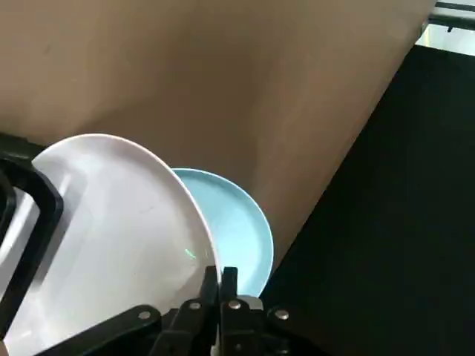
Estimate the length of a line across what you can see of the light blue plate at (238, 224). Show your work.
Physical size ~ 12.1 cm
Edges: (209, 173), (264, 284)
Apparent size = sqrt((264 - 209)**2 + (284 - 173)**2) = 124 px
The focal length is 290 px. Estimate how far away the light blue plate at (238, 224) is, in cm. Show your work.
Depth = focal length * physical size / apparent size = 290 * 12.1 / 124 = 28.3 cm
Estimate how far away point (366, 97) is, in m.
0.581
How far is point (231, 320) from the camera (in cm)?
9.8
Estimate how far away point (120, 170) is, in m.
0.169
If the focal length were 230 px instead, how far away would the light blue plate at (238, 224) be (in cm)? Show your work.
Depth = focal length * physical size / apparent size = 230 * 12.1 / 124 = 22.4 cm
